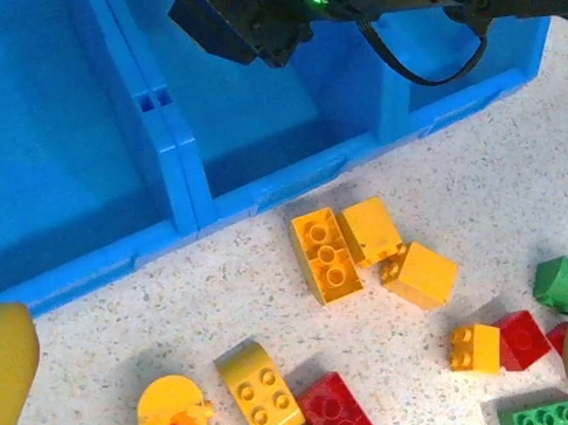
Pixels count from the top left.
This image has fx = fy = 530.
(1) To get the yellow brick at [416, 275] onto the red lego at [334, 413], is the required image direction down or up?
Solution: down
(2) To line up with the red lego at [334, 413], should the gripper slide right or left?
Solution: right
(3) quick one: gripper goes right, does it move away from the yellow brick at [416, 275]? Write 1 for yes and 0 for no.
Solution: 0
